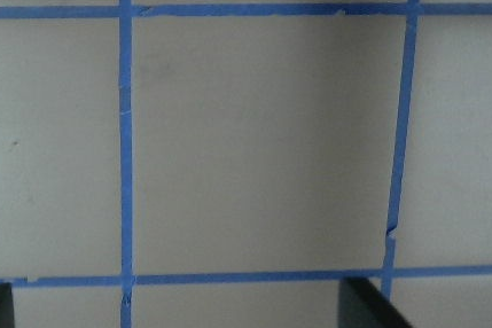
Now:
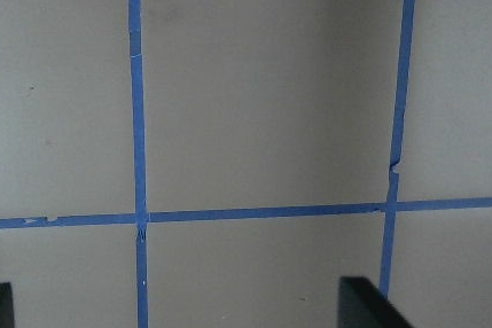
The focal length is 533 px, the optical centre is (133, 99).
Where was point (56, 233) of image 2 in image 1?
[37, 295]
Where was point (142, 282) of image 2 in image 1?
out of view
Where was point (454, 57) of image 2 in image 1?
[453, 122]
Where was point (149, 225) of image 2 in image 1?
[135, 288]
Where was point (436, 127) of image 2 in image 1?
[433, 193]
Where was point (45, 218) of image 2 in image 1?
[25, 279]
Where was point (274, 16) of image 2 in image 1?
[270, 76]
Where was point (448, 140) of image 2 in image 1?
[446, 206]
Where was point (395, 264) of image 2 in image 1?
out of view
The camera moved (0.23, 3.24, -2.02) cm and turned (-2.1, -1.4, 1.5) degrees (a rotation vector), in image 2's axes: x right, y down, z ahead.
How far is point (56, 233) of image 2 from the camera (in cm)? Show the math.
In image 1: (37, 295)
Lens distortion: small
With the camera's turn undone = (37, 295) rotated by (2.1, 1.4, -1.5) degrees = (56, 275)
Shift in y = 275 − 233 = 42 px
Pixels from centre = 275 − 99 = 176 px
Depth = (focal length × move down − pixels from centre × move ahead) ÷ shift = (533 × 3.24 − 176 × (-2.02)) ÷ 42 = (1726.92 − (-355.52)) ÷ 42 = 2082.44 ÷ 42 = 49.6 cm
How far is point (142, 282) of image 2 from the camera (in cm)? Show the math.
In image 1: out of view, so can't triangulate
Estimated depth ≈ 51.6 cm
